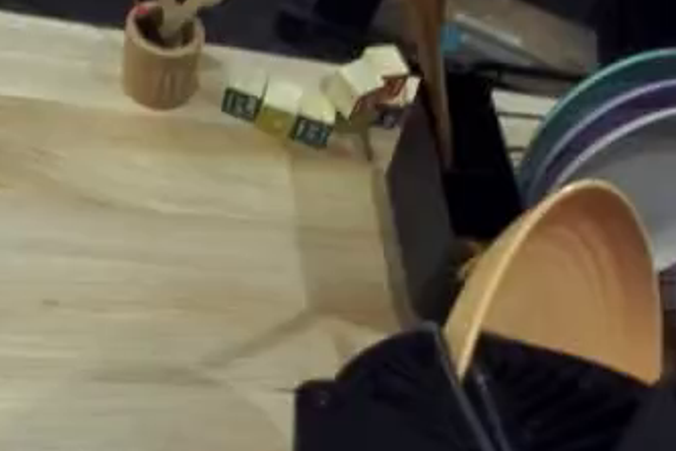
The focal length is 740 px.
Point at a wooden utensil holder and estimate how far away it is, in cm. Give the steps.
Pixel: (161, 66)
Edge pixels: (125, 51), (198, 60)
Apparent size = √((198 - 125)² + (60 - 51)²) = 74 px
Real size ≈ 5.5 cm
Distance from the camera = focal length · real size / apparent size = 740 · 5.5 / 74 = 55.0 cm
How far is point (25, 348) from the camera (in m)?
0.479
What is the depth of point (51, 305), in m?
0.498
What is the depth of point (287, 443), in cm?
49.4
